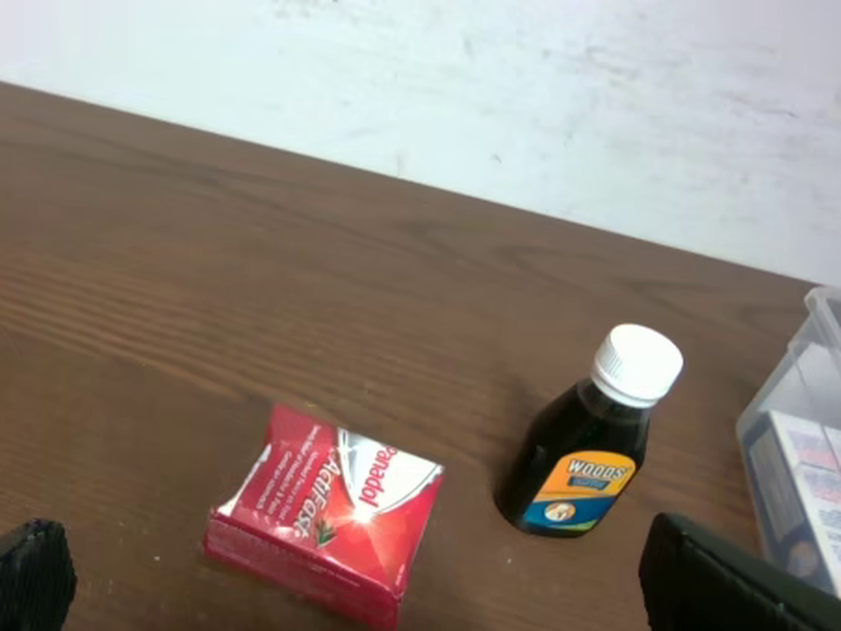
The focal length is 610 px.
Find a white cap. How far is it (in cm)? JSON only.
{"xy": [637, 360], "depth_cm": 23.4}
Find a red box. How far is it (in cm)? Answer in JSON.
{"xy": [320, 526], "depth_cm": 24.2}
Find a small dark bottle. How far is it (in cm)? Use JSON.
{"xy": [580, 461], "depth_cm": 26.2}
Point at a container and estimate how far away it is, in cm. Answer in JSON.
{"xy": [834, 424], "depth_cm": 28.1}
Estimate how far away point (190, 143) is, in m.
0.598
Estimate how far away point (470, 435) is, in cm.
34.3
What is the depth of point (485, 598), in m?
0.266
